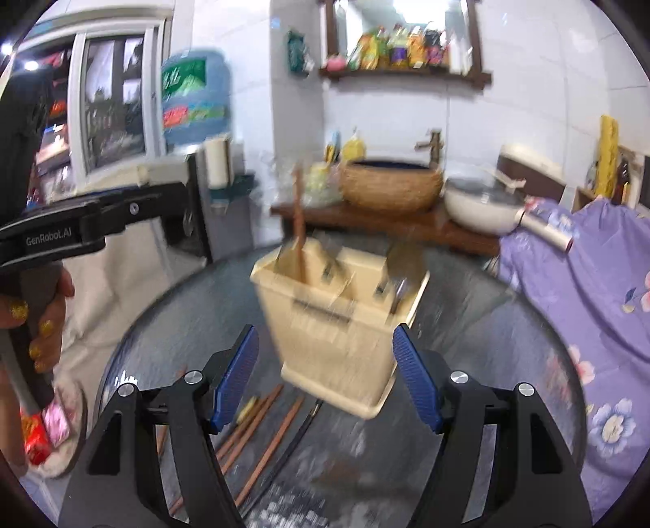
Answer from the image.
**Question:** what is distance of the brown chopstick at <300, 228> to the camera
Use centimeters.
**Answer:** 25.4

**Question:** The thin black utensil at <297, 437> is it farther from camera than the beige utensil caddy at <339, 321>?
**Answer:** yes

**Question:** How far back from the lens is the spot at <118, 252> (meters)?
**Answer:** 0.768

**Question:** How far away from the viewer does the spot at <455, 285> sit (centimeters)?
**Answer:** 44.4

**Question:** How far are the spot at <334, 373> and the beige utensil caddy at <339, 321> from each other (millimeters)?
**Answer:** 79

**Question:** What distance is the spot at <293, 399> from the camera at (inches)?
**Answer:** 10.3

